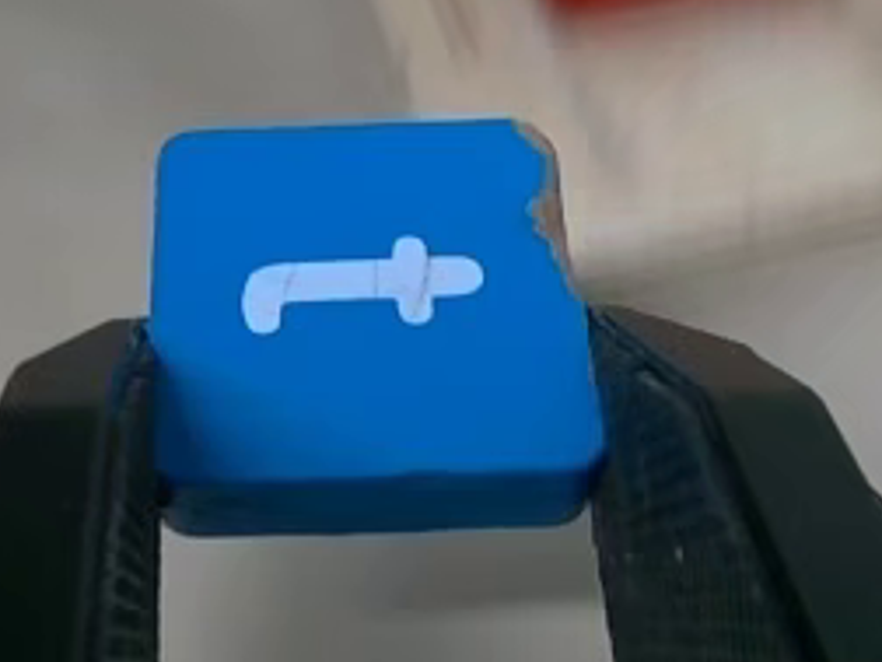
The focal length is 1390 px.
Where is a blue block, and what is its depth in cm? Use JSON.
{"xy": [365, 306], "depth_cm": 9.7}
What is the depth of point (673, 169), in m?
0.137
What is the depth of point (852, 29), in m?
0.146
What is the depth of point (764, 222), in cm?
13.0
